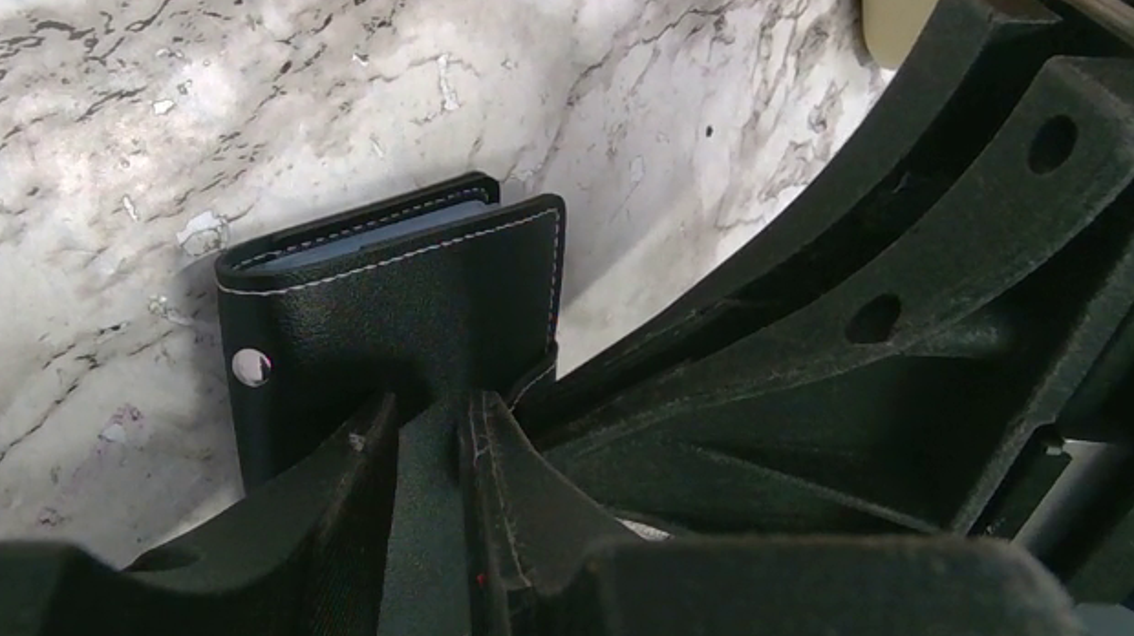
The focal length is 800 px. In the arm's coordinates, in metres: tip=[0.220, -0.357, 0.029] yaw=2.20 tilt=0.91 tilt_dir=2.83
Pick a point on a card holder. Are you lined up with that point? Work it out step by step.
Card holder: at (410, 311)
Going straight down, the gripper lands at: (407, 397)
Error right in the image ≈ 0.002 m
Error up in the image ≈ 0.017 m
Image right, in the arm's axes = (cos(yaw), sin(yaw)) = (cos(2.20), sin(2.20)) = (-0.589, 0.808)
Image up, in the arm's axes = (-sin(yaw), cos(yaw)) = (-0.808, -0.589)
Move = error right × image right + error up × image up = 0.002 × (-0.589, 0.808) + 0.017 × (-0.808, -0.589) = (-0.015, -0.008) m
New position = tip + move = (0.220, -0.357) + (-0.015, -0.008) = (0.205, -0.365) m
Distance to move = √((-0.015)² + (-0.008)²) = 0.017 m
Lined up (within 0.02 m)? 0.017 < 0.02, so yes
